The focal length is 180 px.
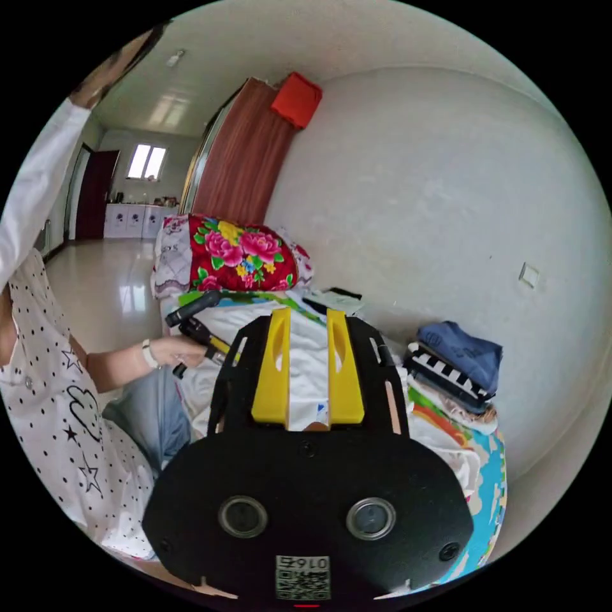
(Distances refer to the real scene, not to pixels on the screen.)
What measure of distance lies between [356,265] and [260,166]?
50.61 inches

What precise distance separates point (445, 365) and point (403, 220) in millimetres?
847

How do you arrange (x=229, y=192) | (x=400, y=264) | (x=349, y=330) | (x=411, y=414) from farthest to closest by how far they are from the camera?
(x=229, y=192) → (x=400, y=264) → (x=411, y=414) → (x=349, y=330)

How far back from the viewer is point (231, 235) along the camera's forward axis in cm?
101.7

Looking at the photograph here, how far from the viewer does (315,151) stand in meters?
1.225

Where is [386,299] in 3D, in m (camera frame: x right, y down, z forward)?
(0.494, -0.072, 1.058)

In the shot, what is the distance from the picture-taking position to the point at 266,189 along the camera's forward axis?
1.487 meters

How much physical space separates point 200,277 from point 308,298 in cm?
61.7

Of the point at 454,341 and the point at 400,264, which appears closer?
the point at 454,341

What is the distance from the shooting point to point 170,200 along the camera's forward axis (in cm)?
318.7

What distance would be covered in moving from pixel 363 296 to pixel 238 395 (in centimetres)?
117.1

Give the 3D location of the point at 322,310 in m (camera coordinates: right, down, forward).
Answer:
(0.084, -0.004, 0.994)

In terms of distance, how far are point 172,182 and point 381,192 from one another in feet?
17.015

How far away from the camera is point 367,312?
1.145 meters

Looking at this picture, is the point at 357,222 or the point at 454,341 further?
the point at 357,222

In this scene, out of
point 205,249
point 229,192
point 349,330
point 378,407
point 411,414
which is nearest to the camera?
point 378,407

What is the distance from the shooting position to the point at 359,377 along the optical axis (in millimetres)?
72

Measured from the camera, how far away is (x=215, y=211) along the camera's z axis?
1.268 meters

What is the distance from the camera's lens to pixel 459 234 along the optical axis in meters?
0.719

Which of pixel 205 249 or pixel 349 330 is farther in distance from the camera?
pixel 205 249

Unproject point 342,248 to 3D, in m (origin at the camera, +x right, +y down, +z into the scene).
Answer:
(0.247, -0.444, 1.214)

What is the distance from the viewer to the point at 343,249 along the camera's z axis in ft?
3.961

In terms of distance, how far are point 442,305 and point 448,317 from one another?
78mm
